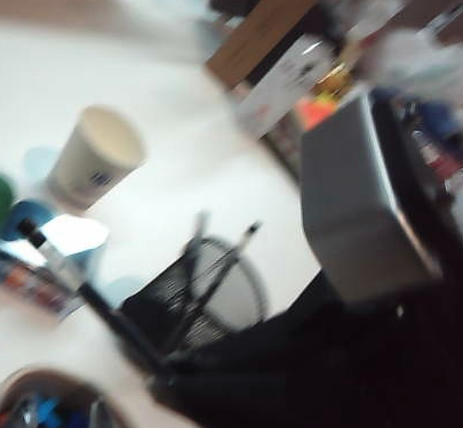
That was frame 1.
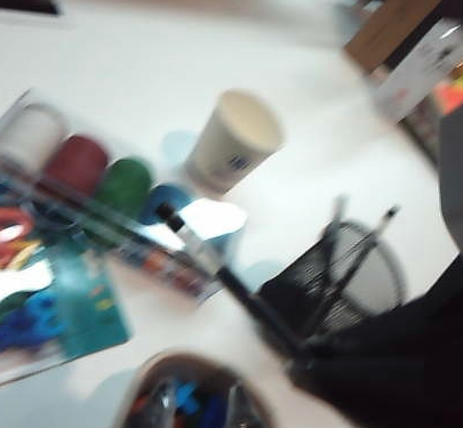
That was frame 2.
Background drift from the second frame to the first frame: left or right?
Left.
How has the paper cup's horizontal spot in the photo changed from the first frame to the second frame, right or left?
Right.
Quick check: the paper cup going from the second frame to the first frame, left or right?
Left.
